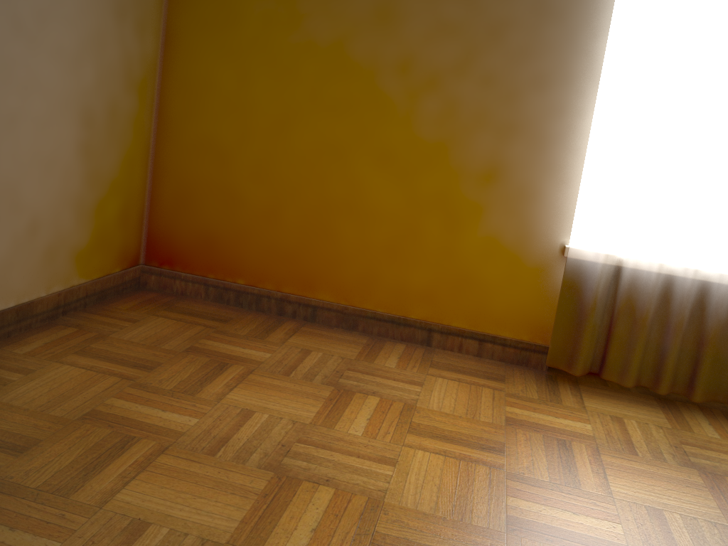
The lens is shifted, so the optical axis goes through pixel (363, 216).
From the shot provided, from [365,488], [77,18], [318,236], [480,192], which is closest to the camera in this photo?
[365,488]

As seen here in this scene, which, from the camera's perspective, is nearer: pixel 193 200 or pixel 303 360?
pixel 303 360

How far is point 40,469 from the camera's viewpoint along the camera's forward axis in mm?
1319

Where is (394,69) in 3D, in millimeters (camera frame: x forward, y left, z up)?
(2336, -115, 547)

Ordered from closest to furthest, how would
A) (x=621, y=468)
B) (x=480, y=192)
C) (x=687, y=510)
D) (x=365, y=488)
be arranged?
(x=365, y=488) < (x=687, y=510) < (x=621, y=468) < (x=480, y=192)

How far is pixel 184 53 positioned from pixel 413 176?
1043 millimetres

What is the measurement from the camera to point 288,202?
2.49m

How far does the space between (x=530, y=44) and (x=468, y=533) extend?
5.28ft

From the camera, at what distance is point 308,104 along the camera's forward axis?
2.42 metres

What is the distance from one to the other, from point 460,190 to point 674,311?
32.9 inches

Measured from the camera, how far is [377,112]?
237 cm

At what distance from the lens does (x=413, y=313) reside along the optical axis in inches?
95.5

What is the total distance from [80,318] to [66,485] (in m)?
1.02

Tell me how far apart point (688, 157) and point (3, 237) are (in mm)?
2171

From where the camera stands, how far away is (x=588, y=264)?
218 centimetres

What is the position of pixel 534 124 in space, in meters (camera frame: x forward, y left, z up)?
(2.25, -0.61, 0.33)

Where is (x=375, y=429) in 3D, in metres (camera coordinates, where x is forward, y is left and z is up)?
(1.70, -0.03, -0.58)

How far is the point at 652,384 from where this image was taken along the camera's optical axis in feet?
7.17

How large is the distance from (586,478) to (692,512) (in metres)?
0.24

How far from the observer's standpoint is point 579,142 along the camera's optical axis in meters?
2.22

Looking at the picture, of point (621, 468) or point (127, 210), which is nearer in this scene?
point (621, 468)

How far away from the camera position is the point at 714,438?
1949mm

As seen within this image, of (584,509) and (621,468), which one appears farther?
(621,468)
